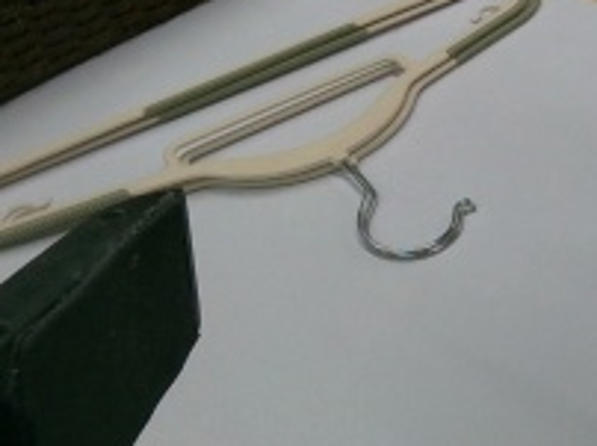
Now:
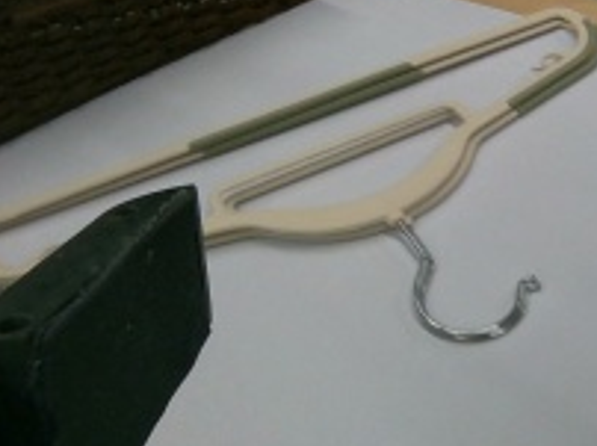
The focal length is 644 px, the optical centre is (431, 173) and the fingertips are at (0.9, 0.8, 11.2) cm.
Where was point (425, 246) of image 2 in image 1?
[368, 181]
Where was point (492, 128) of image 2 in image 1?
[432, 75]
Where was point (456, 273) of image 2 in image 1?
[398, 202]
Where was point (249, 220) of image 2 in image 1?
[202, 170]
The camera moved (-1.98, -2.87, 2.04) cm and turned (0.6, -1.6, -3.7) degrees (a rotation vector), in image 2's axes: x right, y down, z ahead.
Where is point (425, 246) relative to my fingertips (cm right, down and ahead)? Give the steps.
Same point in image 1: (368, 181)
Lens distortion: small
Corrected for the turn = (368, 181) rotated by (-0.6, 1.6, 3.7) degrees = (385, 184)
Shift in y = 184 − 246 = -62 px
Pixels from centre = 184 − 173 = 11 px
Depth = (focal length × move down − pixels from centre × move ahead) ÷ shift = (644 × (-2.87) − 11 × 2.04) ÷ (-62) = (-1848.28 − 22.44) ÷ (-62) = -1870.72 ÷ (-62) = 30.2 cm
Right of the camera = (x − centre x) × depth ÷ focal length = (425 − 431) × 30.2 ÷ 644 = -0.3 cm
Down from the camera = (y − centre y) × depth ÷ focal length = (246 − 173) × 30.2 ÷ 644 = 3.4 cm
Offset = (right, down, depth) − fingertips = (-0.3, 3.4, 30.2) − (0.9, 0.8, 11.2) = (-1.2, 2.6, 19.0) cm
Would the fingertips close on that exact spot? no
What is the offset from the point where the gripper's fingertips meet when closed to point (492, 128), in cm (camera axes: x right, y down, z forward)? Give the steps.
Same point in image 1: (432, 75)
Lens distortion: small
Corrected for the turn = (432, 75) rotated by (-0.6, 1.6, 3.7) degrees = (456, 83)
Shift in y = 83 − 128 = -45 px
Pixels from centre = 83 − 173 = -90 px
Depth = (focal length × move down − pixels from centre × move ahead) ÷ shift = (644 × (-2.87) − (-90) × 2.04) ÷ (-45) = (-1848.28 − (-183.6)) ÷ (-45) = -1664.68 ÷ (-45) = 37.0 cm
Right of the camera = (x − centre x) × depth ÷ focal length = (492 − 431) × 37.0 ÷ 644 = 3.5 cm
Down from the camera = (y − centre y) × depth ÷ focal length = (128 − 173) × 37.0 ÷ 644 = -2.6 cm
Offset = (right, down, depth) − fingertips = (3.5, -2.6, 37.0) − (0.9, 0.8, 11.2) = (2.6, -3.4, 25.8) cm
Would the fingertips close on that exact spot? no
